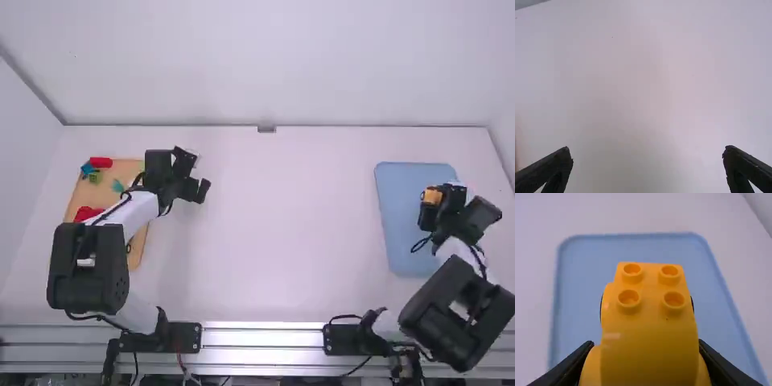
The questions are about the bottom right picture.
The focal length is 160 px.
Which is farther out, the yellow car at pixel (649, 322) or the tray at pixel (586, 273)?
the tray

Which is farther out, the spot at pixel (542, 299) or the spot at pixel (748, 259)?
the spot at pixel (748, 259)

Which is farther out, the spot at pixel (547, 256) or the spot at pixel (729, 223)?
the spot at pixel (729, 223)

Which is farther out, the spot at pixel (525, 249) or the spot at pixel (690, 363)?
the spot at pixel (525, 249)

How far back from the lens is the spot at pixel (734, 239), in inches? Roughly is fine. Don't use digits.
fourteen inches

dist the tray at pixel (586, 273) to the yellow car at pixel (649, 322), in inches? Roughly is fine. Don't use digits.
nine inches

